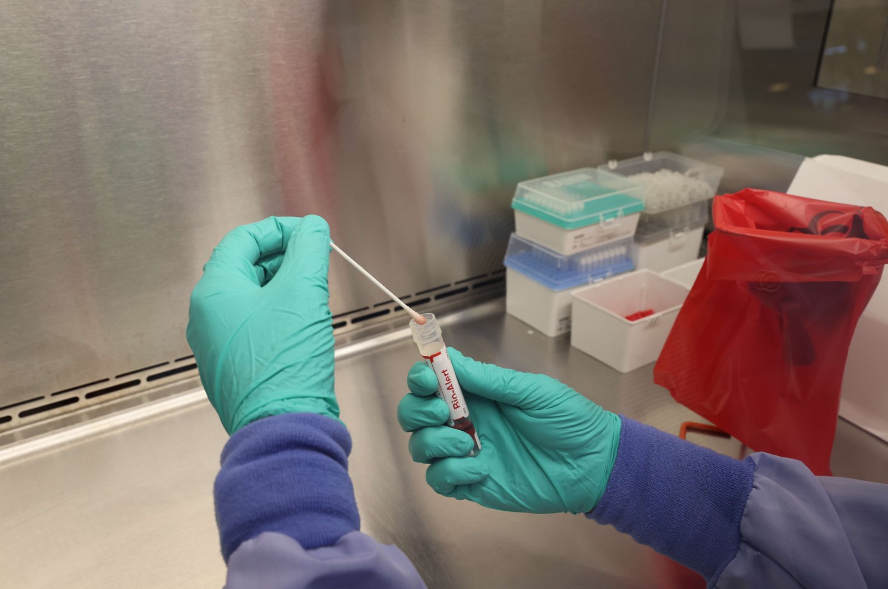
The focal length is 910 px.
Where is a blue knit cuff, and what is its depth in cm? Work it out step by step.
Position in the image: (676, 497)
Edge pixels: (617, 457), (738, 540)
Size in pixels = sqrt((738 - 617)**2 + (540 - 457)**2) = 147 px
Actual size ~ 9.5 cm
Depth = focal length * actual size / size in pixels = 910 * 9.5 / 147 = 58.8 cm
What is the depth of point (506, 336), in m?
0.91
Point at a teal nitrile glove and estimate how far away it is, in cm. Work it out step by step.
Position in the image: (513, 437)
Edge pixels: (398, 407), (612, 467)
Size in pixels = sqrt((612 - 398)**2 + (467 - 407)**2) = 222 px
Actual size ~ 14.9 cm
Depth = focal length * actual size / size in pixels = 910 * 14.9 / 222 = 61.1 cm
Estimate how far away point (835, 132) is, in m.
0.82
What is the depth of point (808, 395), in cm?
66.6
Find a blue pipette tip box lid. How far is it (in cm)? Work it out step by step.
Position in the image: (568, 265)
Edge pixels: (503, 262), (633, 264)
Size in pixels = sqrt((633 - 503)**2 + (264 - 262)**2) = 130 px
Actual size ~ 12.7 cm
Depth = focal length * actual size / size in pixels = 910 * 12.7 / 130 = 88.9 cm
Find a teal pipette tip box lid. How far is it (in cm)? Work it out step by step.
Position in the image: (577, 198)
Edge pixels: (511, 200), (639, 196)
Size in pixels = sqrt((639 - 511)**2 + (200 - 196)**2) = 128 px
Actual size ~ 12.2 cm
Depth = focal length * actual size / size in pixels = 910 * 12.2 / 128 = 86.7 cm
